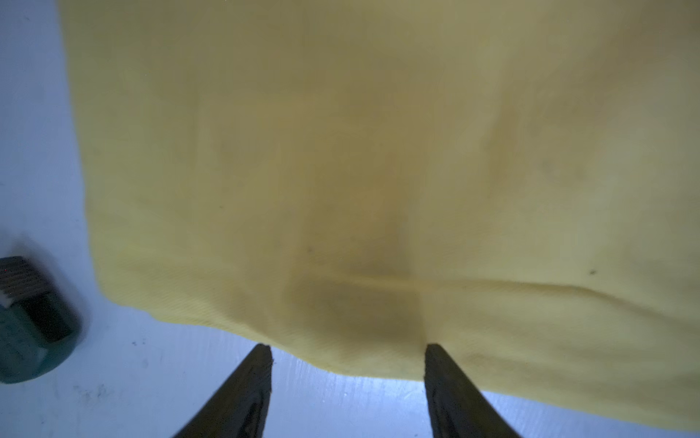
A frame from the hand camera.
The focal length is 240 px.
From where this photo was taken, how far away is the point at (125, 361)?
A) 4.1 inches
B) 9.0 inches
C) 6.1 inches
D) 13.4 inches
C
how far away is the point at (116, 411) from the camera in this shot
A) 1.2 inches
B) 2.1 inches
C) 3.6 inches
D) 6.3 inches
D
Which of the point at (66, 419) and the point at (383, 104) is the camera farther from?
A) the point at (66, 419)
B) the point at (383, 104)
A
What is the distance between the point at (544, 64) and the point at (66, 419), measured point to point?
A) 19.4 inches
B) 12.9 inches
B
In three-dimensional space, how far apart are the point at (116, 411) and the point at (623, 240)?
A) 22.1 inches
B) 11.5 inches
B
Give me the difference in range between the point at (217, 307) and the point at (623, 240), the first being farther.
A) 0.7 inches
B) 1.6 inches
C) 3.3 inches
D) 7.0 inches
B
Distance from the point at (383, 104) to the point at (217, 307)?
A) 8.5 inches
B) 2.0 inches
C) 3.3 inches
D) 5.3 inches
D
